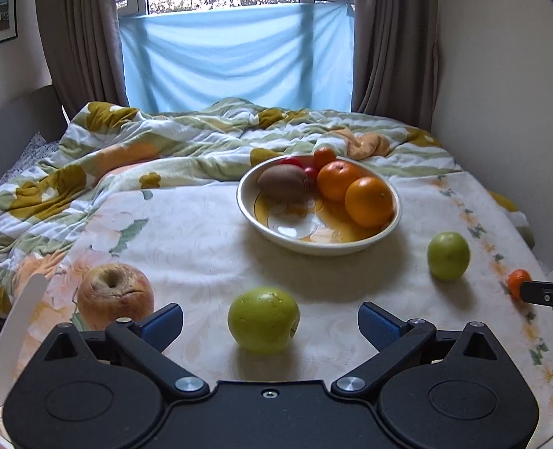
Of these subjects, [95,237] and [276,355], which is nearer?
[276,355]

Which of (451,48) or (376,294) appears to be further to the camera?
(451,48)

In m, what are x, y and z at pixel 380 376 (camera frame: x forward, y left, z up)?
(0.061, -0.028, -0.040)

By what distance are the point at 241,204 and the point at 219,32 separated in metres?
1.380

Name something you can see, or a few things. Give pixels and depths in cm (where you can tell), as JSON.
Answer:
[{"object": "green apple", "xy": [264, 319], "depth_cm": 18.1}, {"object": "bowl", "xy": [318, 240]}]

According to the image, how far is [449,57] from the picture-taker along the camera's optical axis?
36.71 inches

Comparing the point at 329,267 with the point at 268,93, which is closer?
the point at 329,267

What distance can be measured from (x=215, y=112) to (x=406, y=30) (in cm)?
105.8

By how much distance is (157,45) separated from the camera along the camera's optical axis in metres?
1.193

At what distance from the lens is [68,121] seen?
1.212m

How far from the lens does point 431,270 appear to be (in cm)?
25.8

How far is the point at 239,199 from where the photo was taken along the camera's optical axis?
12.01 inches

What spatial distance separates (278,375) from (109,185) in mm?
759

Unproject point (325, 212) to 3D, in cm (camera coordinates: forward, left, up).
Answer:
(33.5, -6.0, 1.5)

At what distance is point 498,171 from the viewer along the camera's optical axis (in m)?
0.770

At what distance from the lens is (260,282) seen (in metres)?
0.259

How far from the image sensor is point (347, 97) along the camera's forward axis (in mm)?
1457

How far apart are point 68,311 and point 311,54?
1.545m
